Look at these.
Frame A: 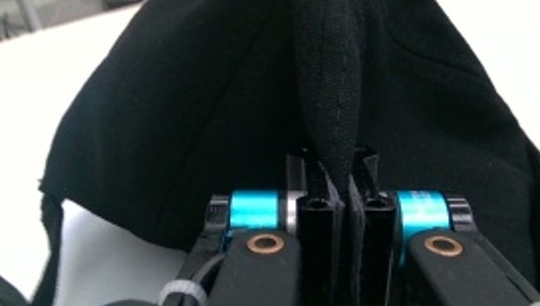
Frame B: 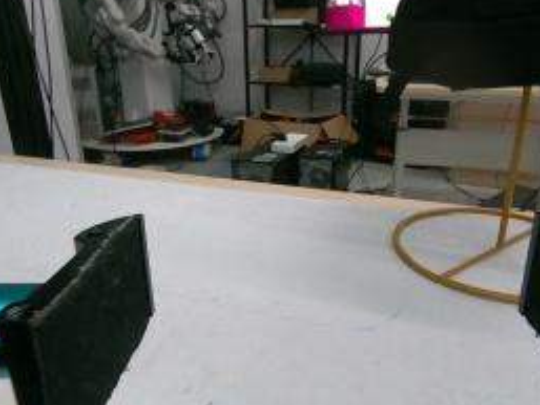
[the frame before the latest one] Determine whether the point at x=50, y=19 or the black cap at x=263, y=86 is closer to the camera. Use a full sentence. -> When the point at x=50, y=19 and the black cap at x=263, y=86 are compared by distance to the camera, the closer is the black cap at x=263, y=86.
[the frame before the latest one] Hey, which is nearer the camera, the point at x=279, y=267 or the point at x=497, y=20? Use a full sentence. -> In the depth comparison of the point at x=279, y=267 and the point at x=497, y=20, the closer one is the point at x=279, y=267.
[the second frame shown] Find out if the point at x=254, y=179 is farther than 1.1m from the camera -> Yes
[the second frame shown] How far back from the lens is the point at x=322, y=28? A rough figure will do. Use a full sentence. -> The distance between the lens and the point at x=322, y=28 is 1.70m.
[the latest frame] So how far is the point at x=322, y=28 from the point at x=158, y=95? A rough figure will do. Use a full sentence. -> A string stretched from the point at x=322, y=28 to the point at x=158, y=95 would measure 1.60m.
